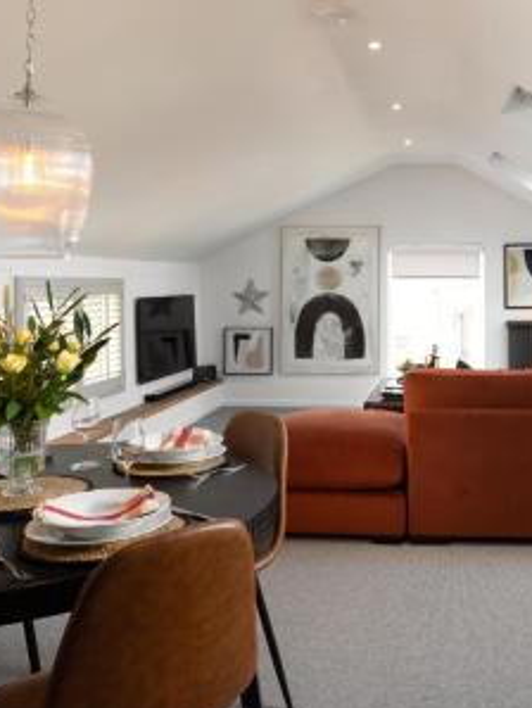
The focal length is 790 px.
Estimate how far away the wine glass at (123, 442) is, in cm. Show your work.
Edges: (134, 420), (118, 474)
True span: about 16.0 cm
Apparent span = sqrt((134 - 118)^2 + (474 - 420)^2) = 56 px
Distance from the camera = focal length * true span / apparent span = 790 * 16.0 / 56 = 225.7 cm
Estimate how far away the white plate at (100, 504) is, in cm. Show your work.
Edges: (33, 518), (171, 504)
True span: about 28.4 cm
Apparent span = sqrt((171 - 33)^2 + (518 - 504)^2) = 139 px
Distance from the camera = focal length * true span / apparent span = 790 * 28.4 / 139 = 161.4 cm
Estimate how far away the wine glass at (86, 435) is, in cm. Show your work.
Edges: (81, 400), (80, 471)
True span: about 19.3 cm
Apparent span = sqrt((81 - 80)^2 + (471 - 400)^2) = 71 px
Distance from the camera = focal length * true span / apparent span = 790 * 19.3 / 71 = 214.7 cm
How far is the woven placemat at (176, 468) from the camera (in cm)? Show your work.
Edges: (113, 467), (225, 462)
True span: about 30.6 cm
Apparent span = sqrt((225 - 113)^2 + (467 - 462)^2) = 112 px
Distance from the camera = focal length * true span / apparent span = 790 * 30.6 / 112 = 215.8 cm
